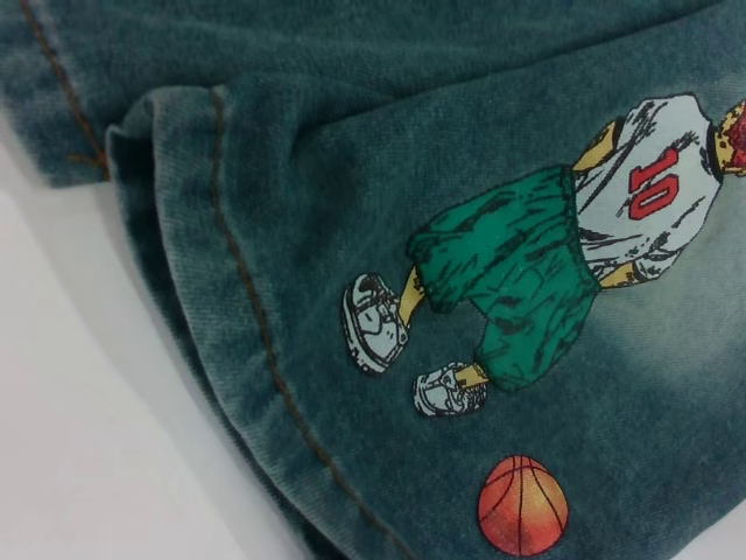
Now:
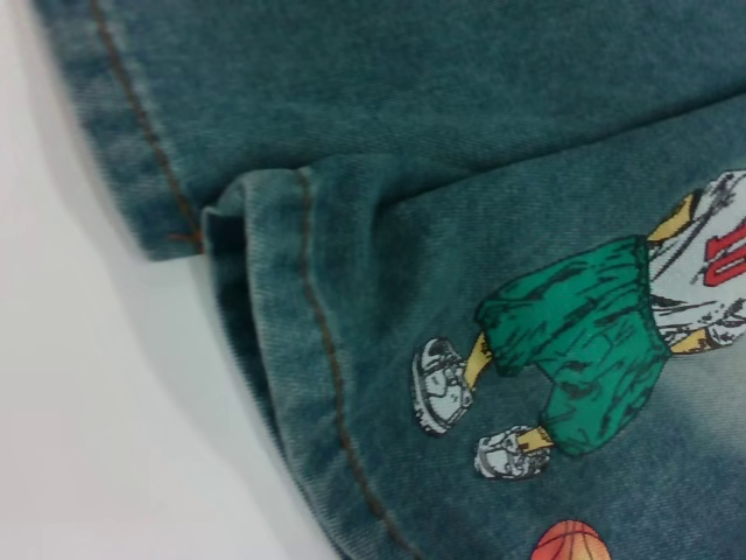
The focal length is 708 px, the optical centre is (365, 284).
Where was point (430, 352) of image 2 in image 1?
[361, 288]
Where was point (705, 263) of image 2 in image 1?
[630, 194]
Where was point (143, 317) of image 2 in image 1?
[45, 253]
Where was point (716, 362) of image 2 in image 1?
[643, 295]
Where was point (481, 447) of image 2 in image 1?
[420, 385]
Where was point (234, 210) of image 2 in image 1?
[141, 130]
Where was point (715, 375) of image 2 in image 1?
[643, 308]
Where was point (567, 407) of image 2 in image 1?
[501, 343]
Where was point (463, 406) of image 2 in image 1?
[399, 343]
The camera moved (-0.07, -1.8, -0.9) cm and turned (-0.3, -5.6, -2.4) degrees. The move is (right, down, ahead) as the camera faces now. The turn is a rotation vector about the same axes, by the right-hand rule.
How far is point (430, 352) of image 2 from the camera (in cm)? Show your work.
Match in image 1: (361, 288)
Lens distortion: small
Without the rotation = (361, 288) rotated by (0.3, 5.6, 2.4) degrees = (430, 286)
Parallax in y = 286 - 352 = -66 px
Pixels from centre = 286 - 284 = 2 px
Depth = (focal length × move down - pixels from centre × move ahead) / parallax = (708 × (-1.8) - 2 × (-0.9)) / (-66) = (-1274.4 - (-1.8)) / (-66) = -1272.6 / (-66) = 19.3 cm
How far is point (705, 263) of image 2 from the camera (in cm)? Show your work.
Match in image 1: (630, 194)
Lens distortion: small
Without the rotation = (630, 194) rotated by (0.3, 5.6, 2.4) degrees = (716, 199)
Parallax in y = 199 - 263 = -64 px
Pixels from centre = 199 - 284 = -85 px
Depth = (focal length × move down - pixels from centre × move ahead) / parallax = (708 × (-1.8) - (-85) × (-0.9)) / (-64) = (-1274.4 - 76.5) / (-64) = -1350.9 / (-64) = 21.1 cm
